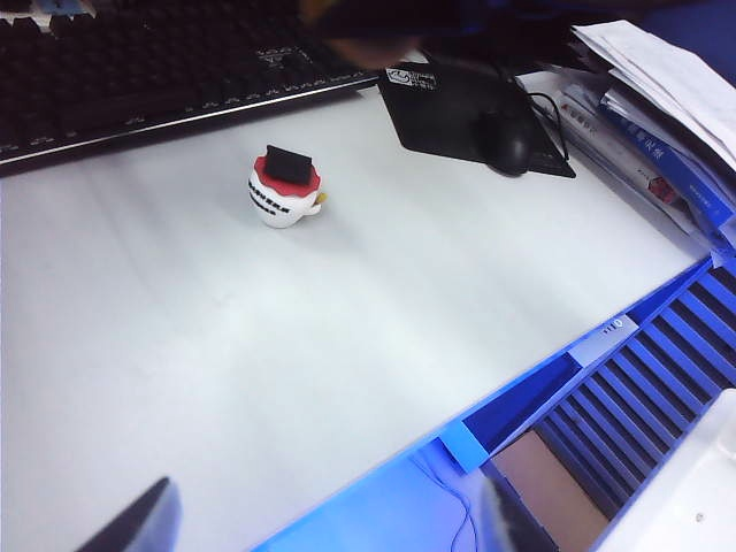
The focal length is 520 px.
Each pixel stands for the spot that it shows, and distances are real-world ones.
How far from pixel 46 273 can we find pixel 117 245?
4.7 cm

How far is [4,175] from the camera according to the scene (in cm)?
36.6

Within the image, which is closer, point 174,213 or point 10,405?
point 10,405

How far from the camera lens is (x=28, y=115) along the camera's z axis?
0.367 meters

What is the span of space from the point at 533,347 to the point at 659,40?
62.8 centimetres

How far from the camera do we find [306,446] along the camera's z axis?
1.018 feet

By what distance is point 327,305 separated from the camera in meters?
0.390

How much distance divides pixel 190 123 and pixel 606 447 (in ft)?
3.602

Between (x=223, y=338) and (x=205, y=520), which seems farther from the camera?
(x=223, y=338)

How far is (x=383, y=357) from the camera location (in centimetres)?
37.5

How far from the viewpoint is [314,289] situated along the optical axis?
0.396 m

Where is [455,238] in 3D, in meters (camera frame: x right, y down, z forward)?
(0.075, -0.037, 0.501)

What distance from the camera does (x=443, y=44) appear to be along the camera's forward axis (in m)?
0.819

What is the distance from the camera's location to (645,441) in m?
1.087

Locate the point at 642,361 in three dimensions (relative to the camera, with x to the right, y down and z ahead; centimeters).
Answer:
(52.6, 16.8, 104.5)

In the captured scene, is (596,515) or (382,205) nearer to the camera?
(382,205)

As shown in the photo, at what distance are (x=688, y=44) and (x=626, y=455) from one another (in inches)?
32.11
